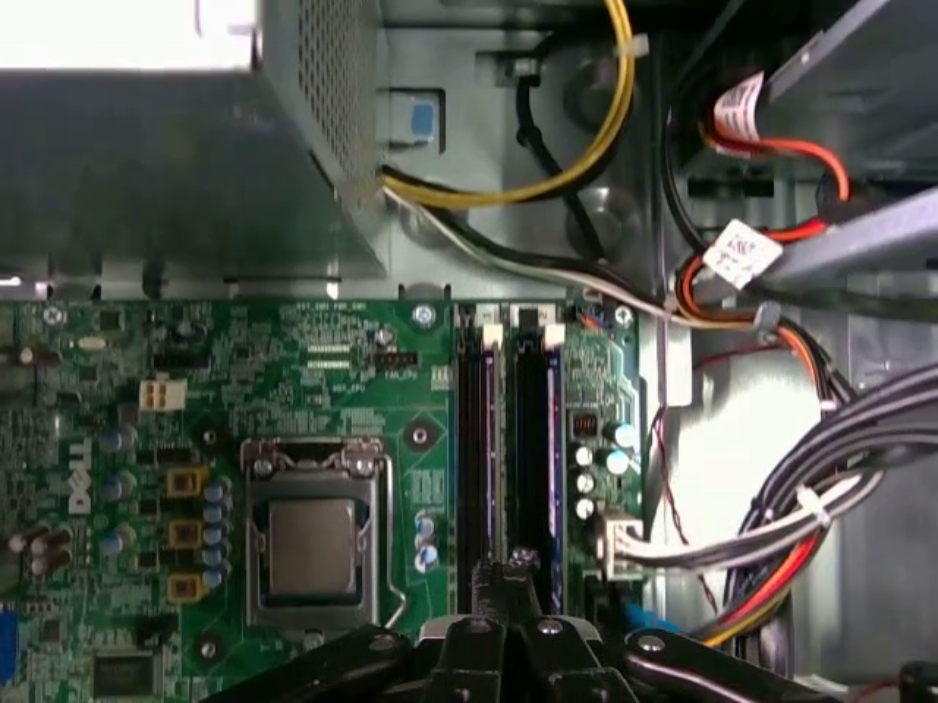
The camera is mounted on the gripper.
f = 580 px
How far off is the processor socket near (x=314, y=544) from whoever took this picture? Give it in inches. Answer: 7.9 inches
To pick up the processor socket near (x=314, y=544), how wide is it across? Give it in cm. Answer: 3.0 centimetres
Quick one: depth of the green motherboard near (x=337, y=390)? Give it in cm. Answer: 21.0 centimetres
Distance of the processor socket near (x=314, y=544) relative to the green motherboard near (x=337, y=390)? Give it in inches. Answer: 2.1 inches
